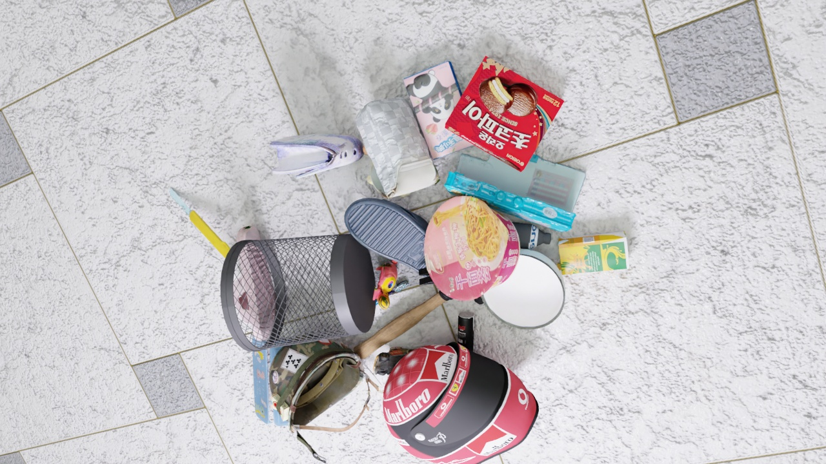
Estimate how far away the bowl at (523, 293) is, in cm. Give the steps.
Edge pixels: (553, 261), (503, 321)
Actual size: about 14.3 cm
Size in the image = sqrt((553 - 503)^2 + (321 - 261)^2) = 78 px
Focal length: about 590 px
Distance from the camera = focal length * actual size / size in the image = 590 * 14.3 / 78 = 108.2 cm
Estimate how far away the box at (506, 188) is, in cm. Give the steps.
Edge pixels: (448, 172), (575, 214)
Actual size: about 23.5 cm
Size in the image = sqrt((575 - 448)^2 + (214 - 172)^2) = 134 px
Distance from the camera = focal length * actual size / size in the image = 590 * 23.5 / 134 = 103.5 cm
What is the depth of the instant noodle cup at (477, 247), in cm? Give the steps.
Edge pixels: (471, 196), (471, 300)
Actual size: about 18.0 cm
Size in the image = 300 - 196 = 104 px
Distance from the camera = focal length * actual size / size in the image = 590 * 18.0 / 104 = 102.1 cm
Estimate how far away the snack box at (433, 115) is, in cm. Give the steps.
Edge pixels: (425, 69), (455, 152)
Actual size: about 15.6 cm
Size in the image = sqrt((455 - 425)^2 + (152 - 69)^2) = 88 px
Distance from the camera = focal length * actual size / size in the image = 590 * 15.6 / 88 = 104.6 cm
